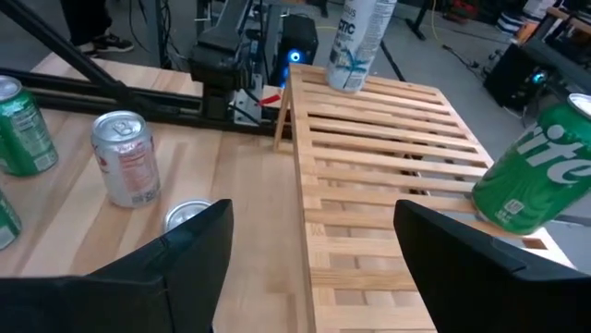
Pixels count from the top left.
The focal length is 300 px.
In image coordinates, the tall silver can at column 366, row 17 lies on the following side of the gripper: right.
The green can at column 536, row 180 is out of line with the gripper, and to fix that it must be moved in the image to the left.
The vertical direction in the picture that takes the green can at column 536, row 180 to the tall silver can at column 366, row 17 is up.
